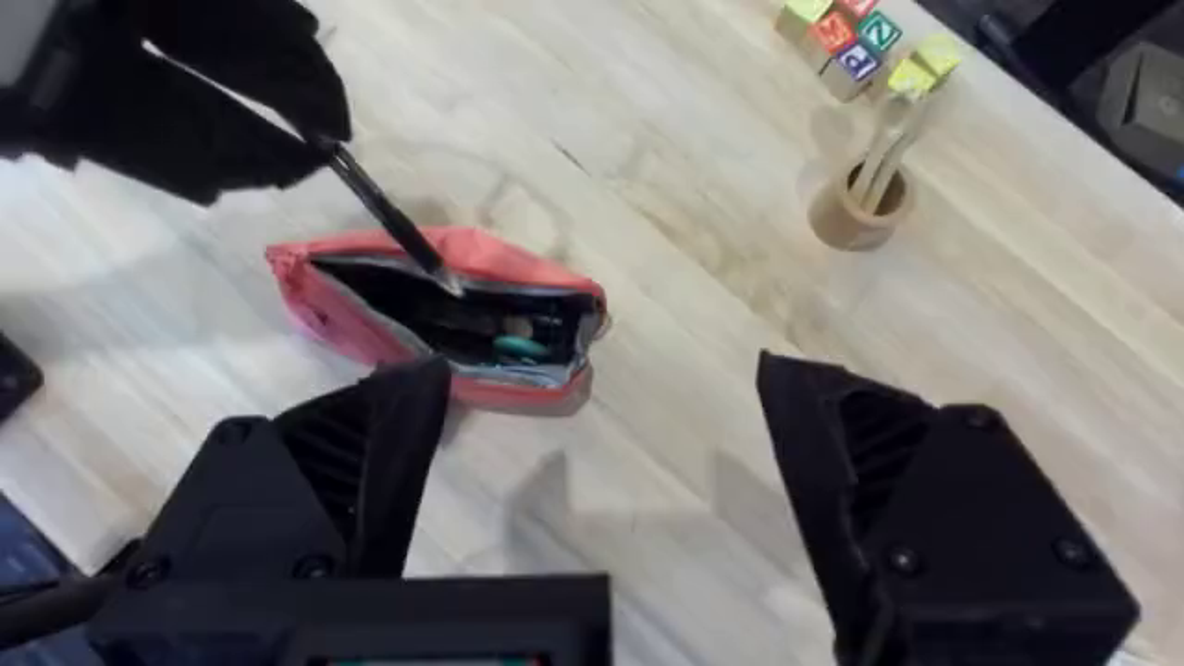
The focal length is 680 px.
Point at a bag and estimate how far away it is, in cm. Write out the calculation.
Pixel: (515, 332)
Edge pixels: (291, 244), (587, 362)
Span in pixels = √((587 − 291)² + (362 − 244)²) = 319 px
Actual span ≈ 20.3 cm
Distance from the camera = focal length × actual span / span in pixels = 680 × 20.3 / 319 = 43.3 cm
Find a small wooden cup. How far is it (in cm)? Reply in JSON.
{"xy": [853, 230], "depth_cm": 50.2}
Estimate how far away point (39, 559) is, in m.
0.462
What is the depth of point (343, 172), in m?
0.326
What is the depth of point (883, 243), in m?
0.536
